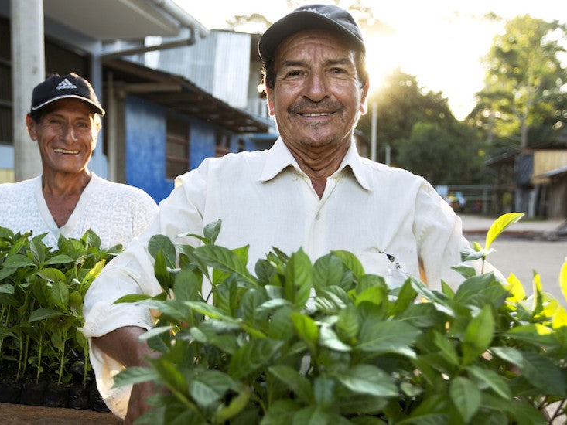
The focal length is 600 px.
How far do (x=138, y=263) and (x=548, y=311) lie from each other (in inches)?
34.9

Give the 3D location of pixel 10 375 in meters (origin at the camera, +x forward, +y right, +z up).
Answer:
(1.77, -0.81, -0.48)

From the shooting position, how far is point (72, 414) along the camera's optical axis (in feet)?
4.47

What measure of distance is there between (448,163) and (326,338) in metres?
42.1

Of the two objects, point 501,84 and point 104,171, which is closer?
point 104,171

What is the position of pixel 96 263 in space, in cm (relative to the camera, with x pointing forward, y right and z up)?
(176, -55, -15)

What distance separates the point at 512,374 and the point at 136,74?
930cm

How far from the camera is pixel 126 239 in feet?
9.25

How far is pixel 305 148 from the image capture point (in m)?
1.93

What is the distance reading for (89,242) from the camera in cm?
195

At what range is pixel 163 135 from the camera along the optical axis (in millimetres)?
12067

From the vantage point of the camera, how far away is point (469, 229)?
2101 cm

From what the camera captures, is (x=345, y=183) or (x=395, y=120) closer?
(x=345, y=183)

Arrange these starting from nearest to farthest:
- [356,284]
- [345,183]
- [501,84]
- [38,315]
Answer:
1. [356,284]
2. [38,315]
3. [345,183]
4. [501,84]

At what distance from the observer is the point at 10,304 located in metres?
1.63

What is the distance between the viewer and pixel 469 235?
1840 cm

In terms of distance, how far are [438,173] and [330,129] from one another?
41.0 metres

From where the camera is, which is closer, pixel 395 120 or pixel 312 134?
pixel 312 134

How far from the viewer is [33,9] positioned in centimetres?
421

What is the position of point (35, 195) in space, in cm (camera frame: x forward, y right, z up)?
(286, -119, 8)

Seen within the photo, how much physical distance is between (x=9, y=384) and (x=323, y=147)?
116cm

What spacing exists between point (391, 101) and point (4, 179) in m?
39.6

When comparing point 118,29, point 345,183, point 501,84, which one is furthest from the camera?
point 501,84
